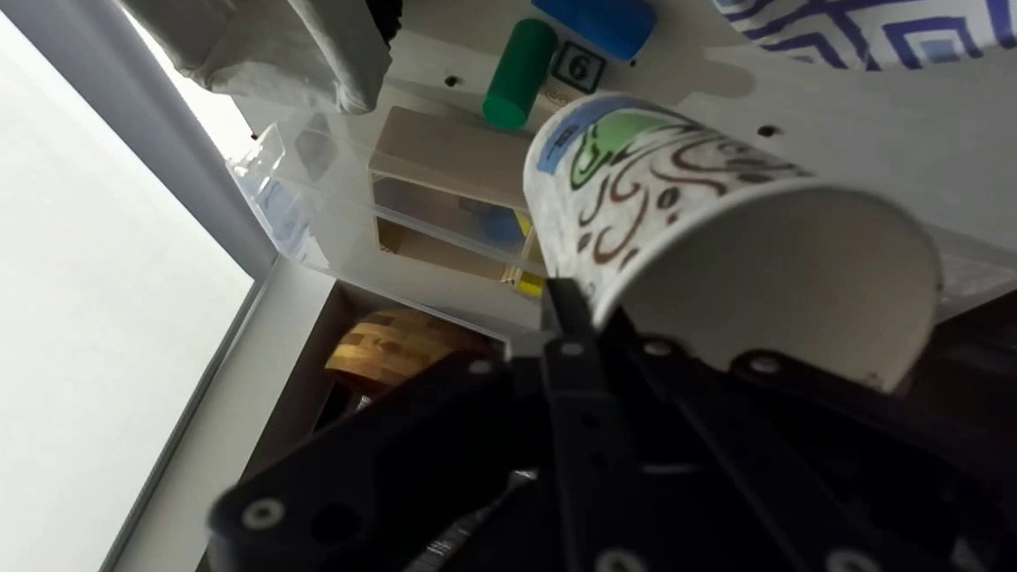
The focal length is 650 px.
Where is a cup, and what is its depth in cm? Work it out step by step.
Pixel: (748, 257)
Endpoints: (523, 179), (930, 327)
Size in pixels = √((930 - 523)² + (327 - 179)²) = 433 px
True size ≈ 12.1 cm
Distance = focal length · true size / size in pixels = 650 · 12.1 / 433 = 18.2 cm
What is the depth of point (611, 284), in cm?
14.4
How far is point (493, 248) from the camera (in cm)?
48.4
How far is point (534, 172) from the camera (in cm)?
21.7
